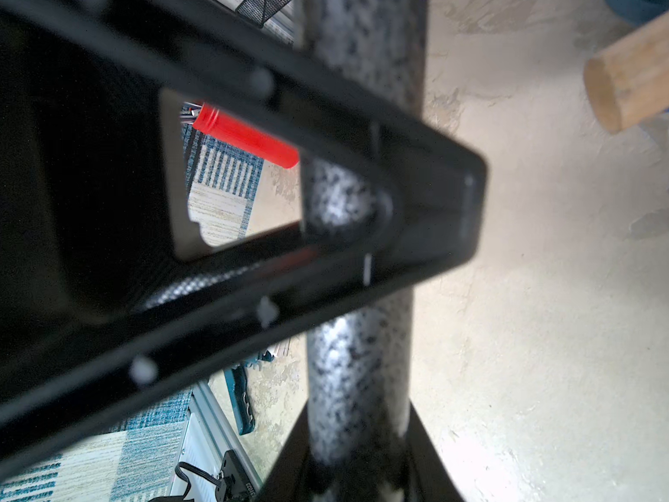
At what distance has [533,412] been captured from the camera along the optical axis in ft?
0.62

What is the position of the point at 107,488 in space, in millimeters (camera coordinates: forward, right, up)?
(607, -430, -423)

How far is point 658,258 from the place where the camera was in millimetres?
153

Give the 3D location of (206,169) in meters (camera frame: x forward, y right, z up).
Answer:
(0.605, -0.252, 0.152)

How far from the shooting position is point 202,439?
588 mm

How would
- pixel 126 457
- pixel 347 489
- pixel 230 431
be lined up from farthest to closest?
1. pixel 126 457
2. pixel 230 431
3. pixel 347 489

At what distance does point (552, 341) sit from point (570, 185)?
0.334 feet

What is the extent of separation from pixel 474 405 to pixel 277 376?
0.944ft

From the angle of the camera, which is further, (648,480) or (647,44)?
(648,480)

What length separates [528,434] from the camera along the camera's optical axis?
0.618ft

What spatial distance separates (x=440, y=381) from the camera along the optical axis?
243 mm

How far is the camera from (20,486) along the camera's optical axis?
0.53 metres

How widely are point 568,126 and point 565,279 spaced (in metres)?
0.10

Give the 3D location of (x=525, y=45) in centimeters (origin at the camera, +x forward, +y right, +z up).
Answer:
(23.3, 16.3, 16.3)

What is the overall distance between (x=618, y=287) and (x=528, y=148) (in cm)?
11.2

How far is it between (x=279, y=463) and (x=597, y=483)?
0.21 m

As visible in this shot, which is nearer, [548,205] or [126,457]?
[548,205]

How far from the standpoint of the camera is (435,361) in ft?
0.82

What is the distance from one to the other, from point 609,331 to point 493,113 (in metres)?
0.18

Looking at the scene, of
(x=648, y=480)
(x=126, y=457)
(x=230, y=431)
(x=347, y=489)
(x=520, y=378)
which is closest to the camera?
(x=347, y=489)

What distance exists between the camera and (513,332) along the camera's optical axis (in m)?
0.20

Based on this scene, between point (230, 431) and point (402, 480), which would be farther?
point (230, 431)

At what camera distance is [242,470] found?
451 mm
